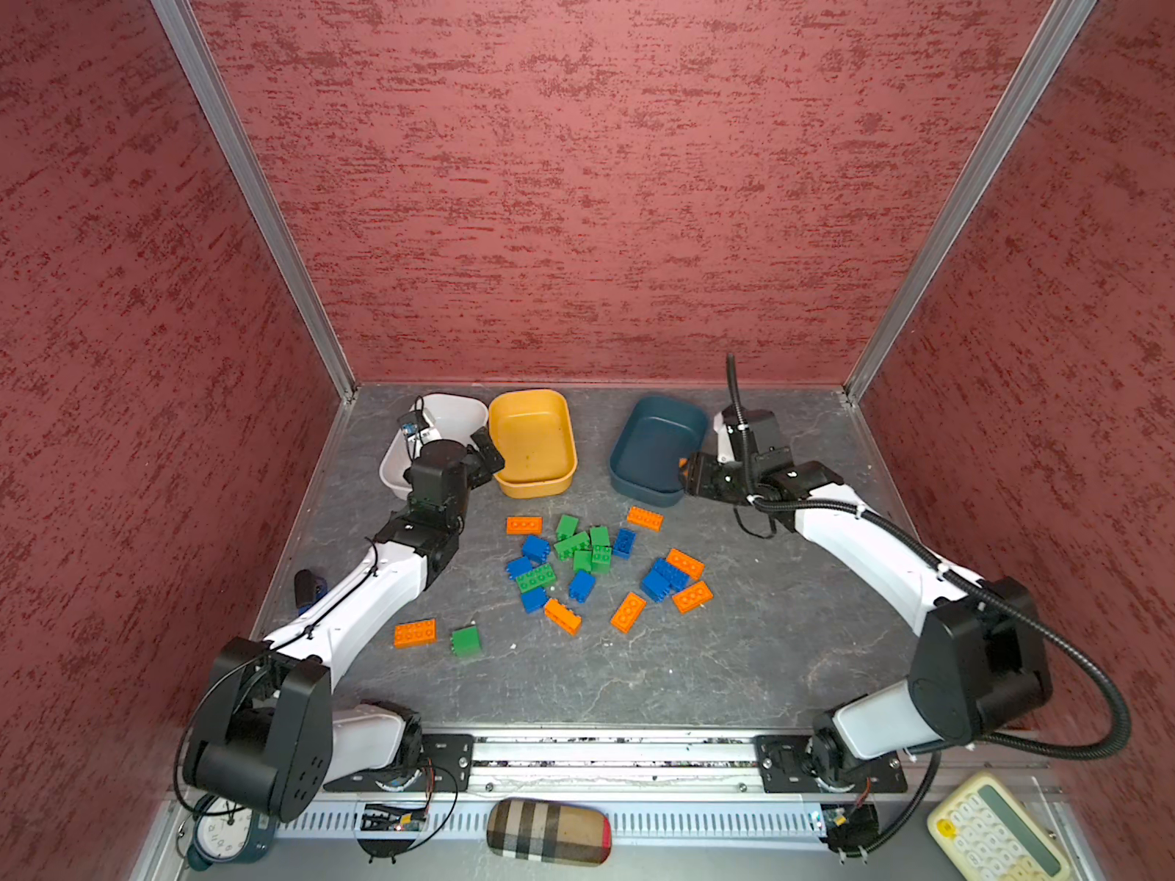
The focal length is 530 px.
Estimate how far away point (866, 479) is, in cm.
108.5
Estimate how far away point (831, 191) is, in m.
0.92
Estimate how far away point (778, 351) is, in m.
1.20
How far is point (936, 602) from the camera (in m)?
0.46
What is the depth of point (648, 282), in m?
1.05
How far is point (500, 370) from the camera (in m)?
1.25
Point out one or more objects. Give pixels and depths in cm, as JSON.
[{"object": "blue lego", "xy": [534, 548], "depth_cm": 95.9}, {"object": "blue lego", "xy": [518, 567], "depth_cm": 94.0}, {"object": "blue lego", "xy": [532, 602], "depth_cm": 90.9}, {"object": "blue lego", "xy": [626, 539], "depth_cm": 97.6}, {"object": "blue lego", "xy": [581, 585], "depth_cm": 93.1}, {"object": "blue lego pair", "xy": [662, 579], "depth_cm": 91.3}]
